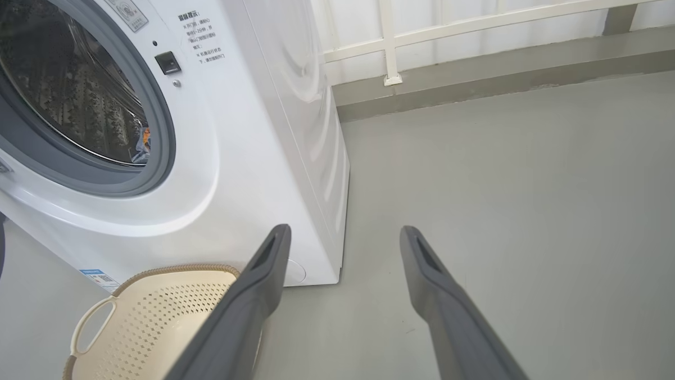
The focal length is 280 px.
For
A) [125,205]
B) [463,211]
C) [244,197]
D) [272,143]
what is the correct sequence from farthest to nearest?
[463,211] > [125,205] > [244,197] > [272,143]

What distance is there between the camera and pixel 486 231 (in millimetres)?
517

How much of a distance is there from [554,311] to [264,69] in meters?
0.504

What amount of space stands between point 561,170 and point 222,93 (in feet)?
2.212

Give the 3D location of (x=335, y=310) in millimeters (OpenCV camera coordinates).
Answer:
(-2, 207, 473)

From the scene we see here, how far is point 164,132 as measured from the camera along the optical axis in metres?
0.334

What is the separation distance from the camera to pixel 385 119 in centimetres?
96.6

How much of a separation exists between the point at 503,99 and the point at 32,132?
1.127 metres

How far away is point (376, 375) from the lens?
1.253 feet

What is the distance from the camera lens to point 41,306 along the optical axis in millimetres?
675

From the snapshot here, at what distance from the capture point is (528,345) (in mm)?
363

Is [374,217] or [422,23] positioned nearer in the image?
[374,217]

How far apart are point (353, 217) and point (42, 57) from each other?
2.144 ft

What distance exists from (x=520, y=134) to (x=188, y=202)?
788 mm

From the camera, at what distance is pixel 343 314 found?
1.526 ft

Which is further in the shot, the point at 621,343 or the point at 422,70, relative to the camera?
the point at 422,70

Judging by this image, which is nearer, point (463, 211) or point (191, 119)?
point (191, 119)

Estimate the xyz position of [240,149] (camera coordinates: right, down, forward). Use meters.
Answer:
(-0.114, -0.048, 0.324)

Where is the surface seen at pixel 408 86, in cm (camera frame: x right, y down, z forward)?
(25.0, -36.1, 95.2)

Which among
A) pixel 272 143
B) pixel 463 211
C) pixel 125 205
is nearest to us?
pixel 272 143

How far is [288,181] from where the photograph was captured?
351 mm

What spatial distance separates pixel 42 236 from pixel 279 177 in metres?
0.521

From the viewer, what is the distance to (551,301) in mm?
397
